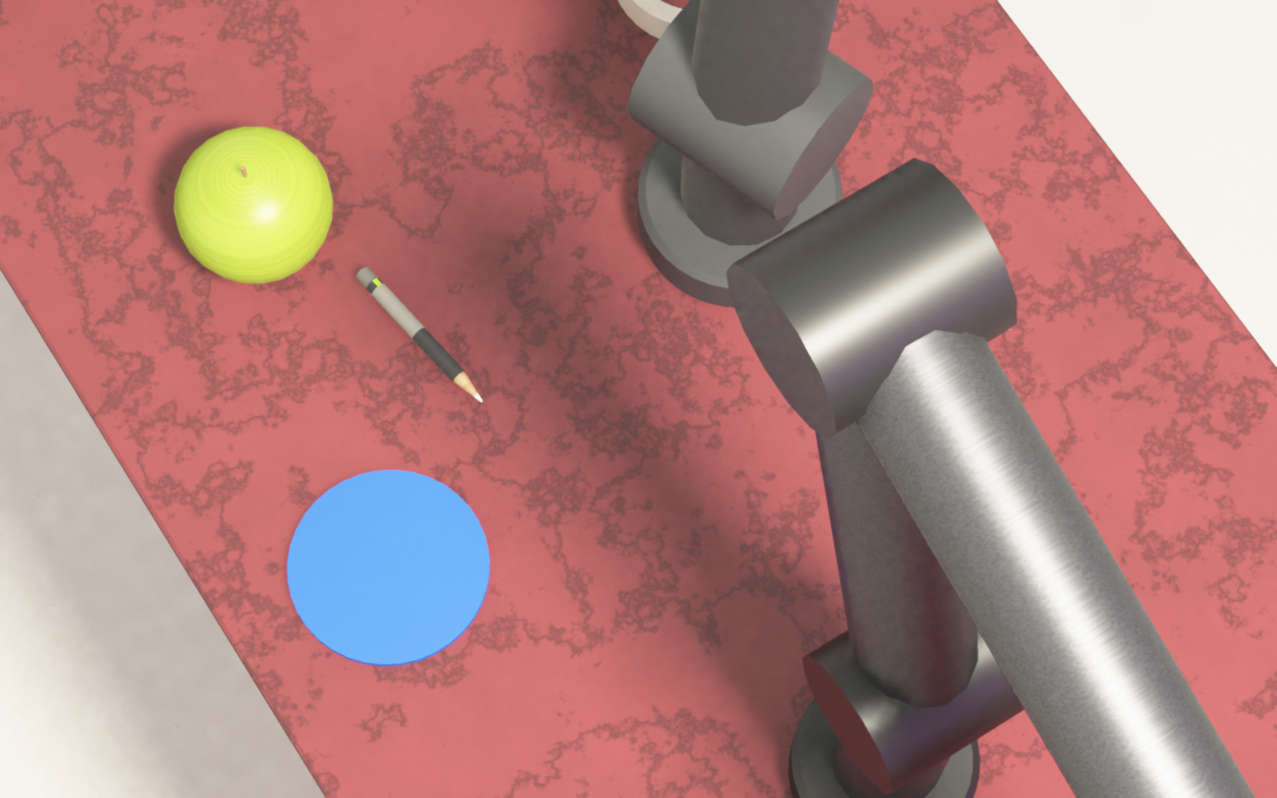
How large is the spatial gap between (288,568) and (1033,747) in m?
0.388

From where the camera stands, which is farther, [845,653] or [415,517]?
[415,517]

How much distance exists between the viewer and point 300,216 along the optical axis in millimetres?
1482

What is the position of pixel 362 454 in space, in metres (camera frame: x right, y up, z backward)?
(-0.143, -0.029, -1.505)

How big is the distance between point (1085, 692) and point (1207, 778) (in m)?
0.051

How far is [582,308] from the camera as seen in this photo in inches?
60.38

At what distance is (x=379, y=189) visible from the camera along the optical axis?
155.5 centimetres

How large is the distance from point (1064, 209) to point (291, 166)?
0.413m

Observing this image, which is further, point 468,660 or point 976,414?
point 468,660

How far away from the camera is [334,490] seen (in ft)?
4.904

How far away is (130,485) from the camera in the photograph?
2.170 meters

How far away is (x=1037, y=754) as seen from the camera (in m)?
1.456

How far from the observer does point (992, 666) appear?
1239mm

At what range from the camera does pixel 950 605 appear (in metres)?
1.171

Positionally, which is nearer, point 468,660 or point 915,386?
point 915,386

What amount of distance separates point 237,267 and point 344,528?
145mm

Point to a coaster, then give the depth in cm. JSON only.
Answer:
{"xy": [388, 568], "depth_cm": 148.1}

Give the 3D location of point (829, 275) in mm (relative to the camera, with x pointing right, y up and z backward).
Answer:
(65, 42, -992)
